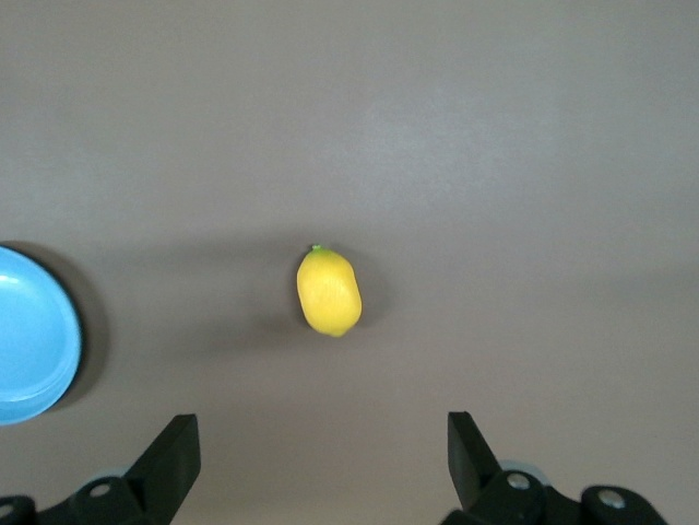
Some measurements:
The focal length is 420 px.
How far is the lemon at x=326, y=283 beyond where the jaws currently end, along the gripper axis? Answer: Roughly 0.247 m
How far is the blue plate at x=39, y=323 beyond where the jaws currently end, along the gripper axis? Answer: Roughly 0.295 m
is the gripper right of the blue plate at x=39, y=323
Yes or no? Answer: Yes
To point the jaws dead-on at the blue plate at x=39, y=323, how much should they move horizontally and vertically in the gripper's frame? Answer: Left: 0.328 m; down: 0.039 m
